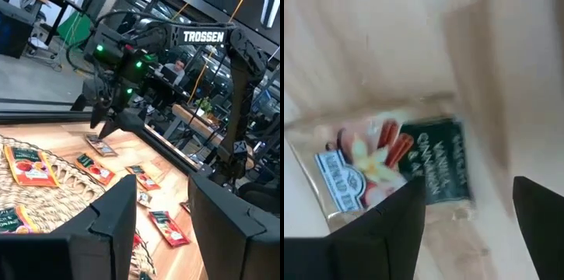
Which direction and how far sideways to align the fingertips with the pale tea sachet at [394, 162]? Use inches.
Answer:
left by 1.4 inches
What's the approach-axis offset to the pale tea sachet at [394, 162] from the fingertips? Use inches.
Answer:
0.4 inches
